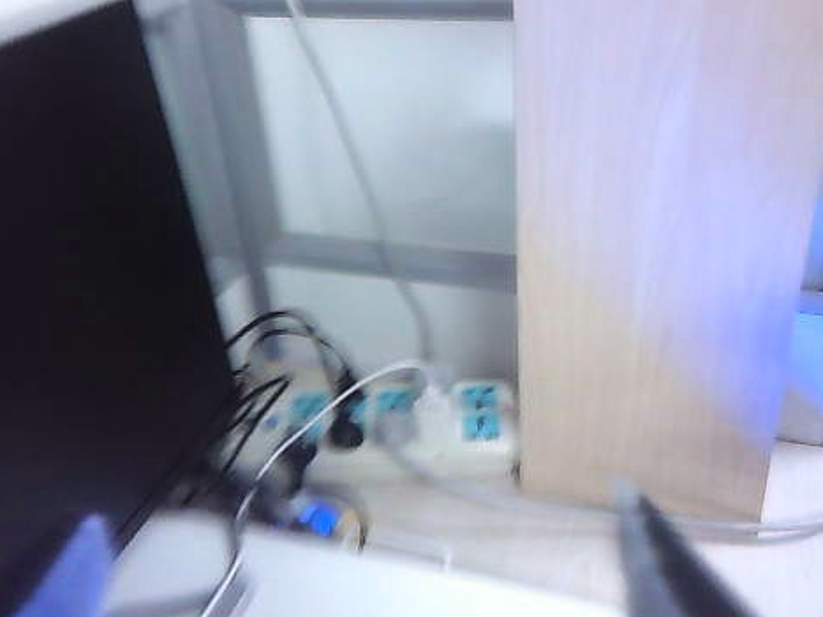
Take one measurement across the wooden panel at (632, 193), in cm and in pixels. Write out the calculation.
Actual span ~ 19.9 cm
Edges: (517, 193), (816, 193)
Apparent span = 816 - 517 = 299 px
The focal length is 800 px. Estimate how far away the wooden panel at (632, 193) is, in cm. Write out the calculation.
Depth = focal length * actual span / apparent span = 800 * 19.9 / 299 = 53.2 cm
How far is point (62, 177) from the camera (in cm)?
43.9
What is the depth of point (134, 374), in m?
0.513
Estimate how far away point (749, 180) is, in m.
0.536
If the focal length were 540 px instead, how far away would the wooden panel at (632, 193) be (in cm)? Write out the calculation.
Depth = focal length * actual span / apparent span = 540 * 19.9 / 299 = 35.9 cm
